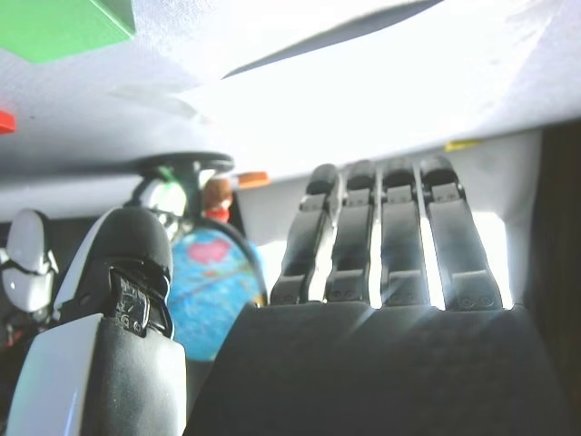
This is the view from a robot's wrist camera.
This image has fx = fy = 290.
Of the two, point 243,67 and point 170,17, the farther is point 243,67.
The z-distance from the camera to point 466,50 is 148 millimeters.
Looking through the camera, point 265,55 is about 126 millimeters away.
